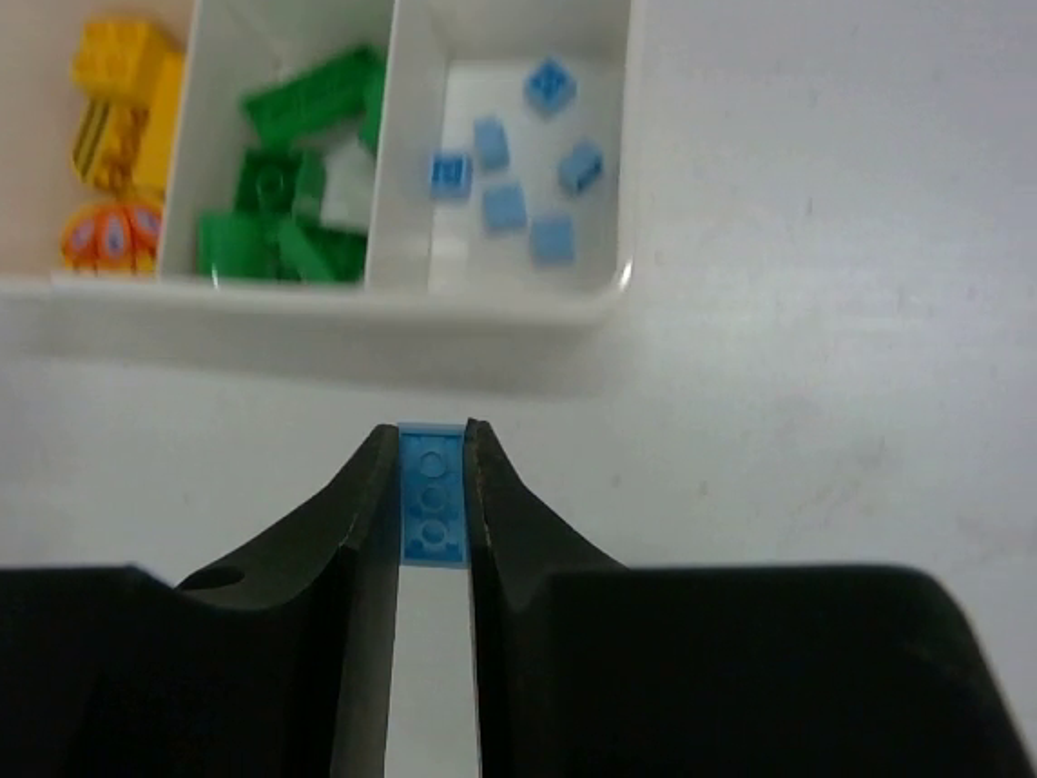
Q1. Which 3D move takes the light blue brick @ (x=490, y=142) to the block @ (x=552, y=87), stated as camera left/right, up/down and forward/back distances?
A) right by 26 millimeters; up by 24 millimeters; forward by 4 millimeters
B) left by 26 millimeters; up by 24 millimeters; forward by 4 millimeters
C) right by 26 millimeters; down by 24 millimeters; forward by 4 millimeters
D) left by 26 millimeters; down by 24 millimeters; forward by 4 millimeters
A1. A

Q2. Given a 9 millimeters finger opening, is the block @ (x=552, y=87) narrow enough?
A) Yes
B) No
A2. B

